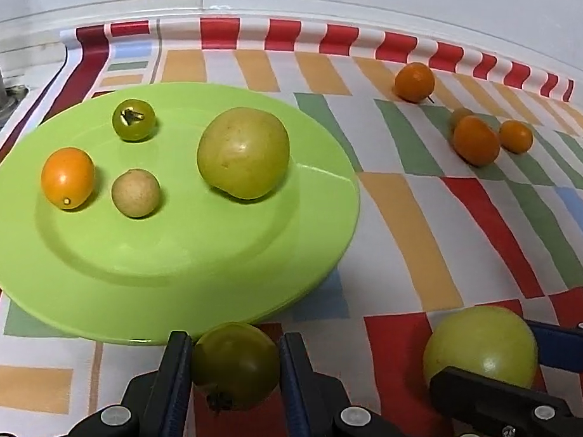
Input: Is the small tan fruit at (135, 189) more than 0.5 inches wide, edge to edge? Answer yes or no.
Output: Yes
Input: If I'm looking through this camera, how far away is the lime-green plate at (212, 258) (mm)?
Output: 191 millimetres or so.
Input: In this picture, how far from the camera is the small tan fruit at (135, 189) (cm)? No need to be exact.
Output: Maybe 19 centimetres.
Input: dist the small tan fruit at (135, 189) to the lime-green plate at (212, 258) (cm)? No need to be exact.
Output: The distance is about 5 centimetres.
